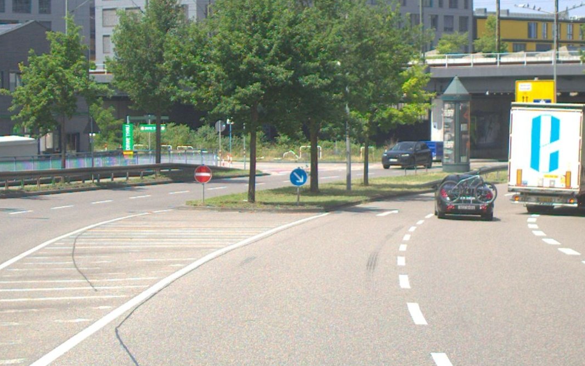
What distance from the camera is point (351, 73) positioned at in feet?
207

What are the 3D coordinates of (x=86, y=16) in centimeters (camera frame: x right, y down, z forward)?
(-840, -671, 7662)

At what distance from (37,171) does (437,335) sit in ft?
172

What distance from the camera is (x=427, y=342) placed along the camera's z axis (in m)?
17.2

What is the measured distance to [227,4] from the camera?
7587 cm

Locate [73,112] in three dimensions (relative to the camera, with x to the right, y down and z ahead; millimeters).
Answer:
(-9090, -2935, 78257)

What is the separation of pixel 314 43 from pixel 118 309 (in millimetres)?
43254

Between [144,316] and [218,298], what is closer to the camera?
[144,316]

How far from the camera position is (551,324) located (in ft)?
63.5

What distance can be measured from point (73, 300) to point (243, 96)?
40146 mm

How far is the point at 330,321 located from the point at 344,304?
2.21 meters

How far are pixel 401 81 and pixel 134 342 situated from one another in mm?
58726

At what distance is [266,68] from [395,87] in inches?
568

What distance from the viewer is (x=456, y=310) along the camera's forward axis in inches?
826

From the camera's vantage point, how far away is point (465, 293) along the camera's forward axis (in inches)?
947

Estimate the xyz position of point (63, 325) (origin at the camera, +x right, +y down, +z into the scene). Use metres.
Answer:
(-2.24, 1.38, 18.41)

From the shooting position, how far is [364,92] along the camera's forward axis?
7627 centimetres

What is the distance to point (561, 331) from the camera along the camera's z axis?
18662mm

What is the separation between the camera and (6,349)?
1576 centimetres

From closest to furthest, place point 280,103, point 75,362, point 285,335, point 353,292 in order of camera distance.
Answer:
point 75,362
point 285,335
point 353,292
point 280,103

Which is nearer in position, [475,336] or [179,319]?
[475,336]

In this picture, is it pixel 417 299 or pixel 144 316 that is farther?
pixel 417 299

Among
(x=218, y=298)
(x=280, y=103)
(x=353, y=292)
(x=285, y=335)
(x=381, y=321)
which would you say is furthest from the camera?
(x=280, y=103)
